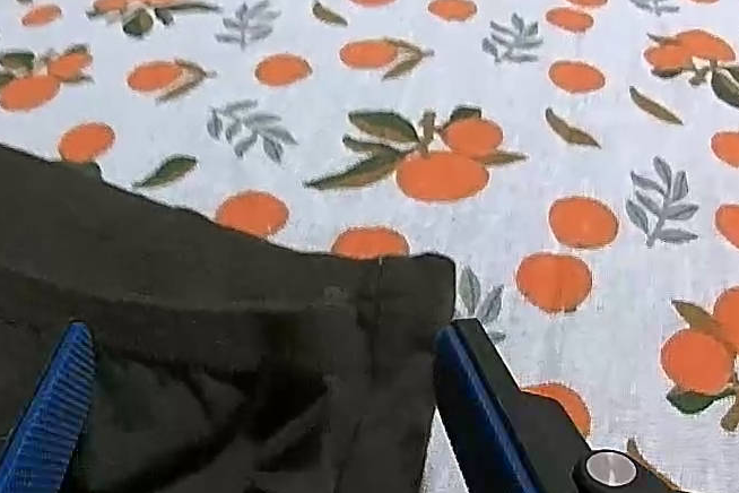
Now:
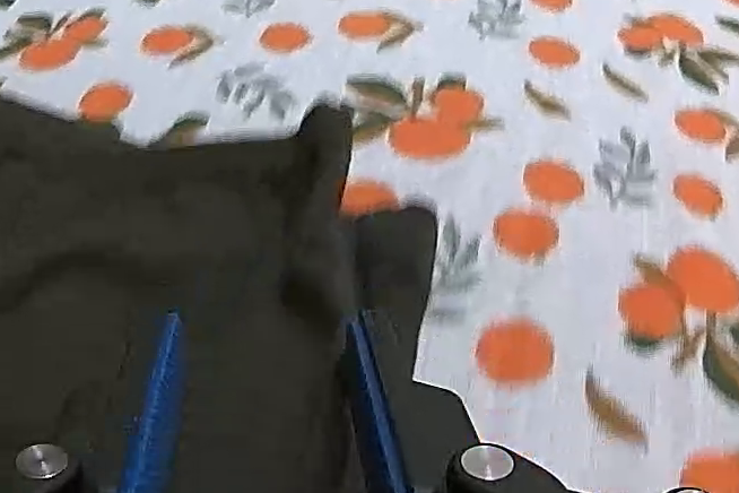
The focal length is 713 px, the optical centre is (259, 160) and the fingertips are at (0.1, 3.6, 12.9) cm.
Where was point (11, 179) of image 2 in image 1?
out of view
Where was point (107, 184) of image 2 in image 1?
[85, 229]
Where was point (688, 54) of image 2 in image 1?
[720, 73]
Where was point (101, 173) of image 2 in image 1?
[77, 216]
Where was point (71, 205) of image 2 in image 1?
[40, 253]
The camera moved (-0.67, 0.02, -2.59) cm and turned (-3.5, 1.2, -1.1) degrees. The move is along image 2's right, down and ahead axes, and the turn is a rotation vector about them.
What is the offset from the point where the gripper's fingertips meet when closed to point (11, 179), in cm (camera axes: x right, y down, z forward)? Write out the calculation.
Same point in image 1: out of view, so can't triangulate
Depth by eye ≈ 21.7 cm
Right of the camera ≈ -7.9 cm
Down from the camera ≈ 0.6 cm
Offset = (right, down, depth) - fingertips = (-7.9, 0.6, 21.7) - (0.1, 3.6, 12.9) = (-8.0, -3.0, 8.8) cm
Between the fingers? no
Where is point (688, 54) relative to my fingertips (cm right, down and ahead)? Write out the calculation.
Same point in image 1: (720, 73)
Lens distortion: too large to triangulate
Depth by eye ≈ 26.5 cm
Right of the camera ≈ 18.6 cm
Down from the camera ≈ -4.6 cm
Offset = (right, down, depth) - fingertips = (18.6, -4.6, 26.5) - (0.1, 3.6, 12.9) = (18.5, -8.2, 13.6) cm
Between the fingers? no
